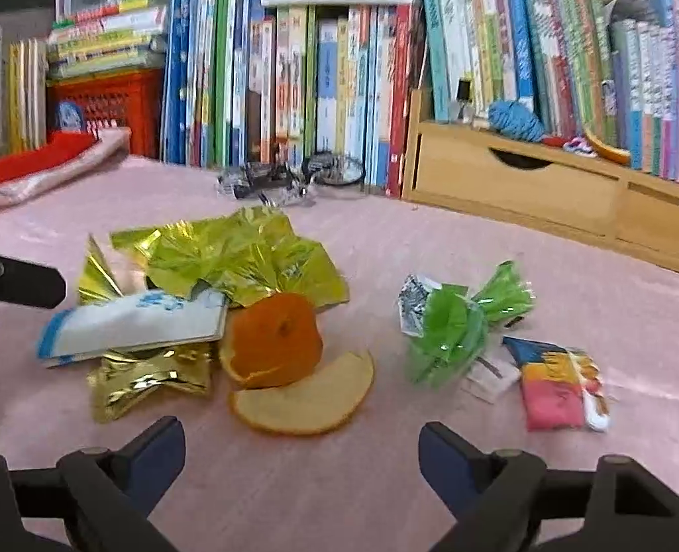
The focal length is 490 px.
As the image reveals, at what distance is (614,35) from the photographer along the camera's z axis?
458 millimetres

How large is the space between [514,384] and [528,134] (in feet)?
1.164

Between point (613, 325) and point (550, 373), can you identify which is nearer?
point (550, 373)

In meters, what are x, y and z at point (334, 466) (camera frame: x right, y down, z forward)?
(-0.001, 0.082, 0.203)

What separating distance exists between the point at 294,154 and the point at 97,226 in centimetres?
30.1

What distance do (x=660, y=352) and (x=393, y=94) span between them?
1.333ft

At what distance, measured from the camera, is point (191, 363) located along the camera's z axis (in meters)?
0.238

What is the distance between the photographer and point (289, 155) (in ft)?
2.149

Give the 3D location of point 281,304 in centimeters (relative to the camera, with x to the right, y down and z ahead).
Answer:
(-2.8, 1.3, 23.4)

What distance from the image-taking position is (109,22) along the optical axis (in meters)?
0.617

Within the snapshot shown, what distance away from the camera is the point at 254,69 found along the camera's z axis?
0.614m

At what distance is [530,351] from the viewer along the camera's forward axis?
26.5cm

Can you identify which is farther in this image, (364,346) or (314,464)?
(364,346)

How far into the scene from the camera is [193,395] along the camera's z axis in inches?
9.26

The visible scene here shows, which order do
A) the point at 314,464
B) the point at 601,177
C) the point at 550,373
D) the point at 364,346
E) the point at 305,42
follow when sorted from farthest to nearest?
the point at 305,42 → the point at 601,177 → the point at 364,346 → the point at 550,373 → the point at 314,464

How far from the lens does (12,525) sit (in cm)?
5.3

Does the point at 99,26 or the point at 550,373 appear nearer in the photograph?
the point at 550,373

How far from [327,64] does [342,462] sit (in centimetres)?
53.3

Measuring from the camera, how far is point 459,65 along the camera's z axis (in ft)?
1.793

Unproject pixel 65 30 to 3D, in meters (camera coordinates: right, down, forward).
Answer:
(-0.440, -0.414, 0.650)

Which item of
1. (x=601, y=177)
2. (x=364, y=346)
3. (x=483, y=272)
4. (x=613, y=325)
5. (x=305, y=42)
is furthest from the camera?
(x=305, y=42)

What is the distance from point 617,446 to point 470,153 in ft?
1.281

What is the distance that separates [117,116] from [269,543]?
2.180 ft
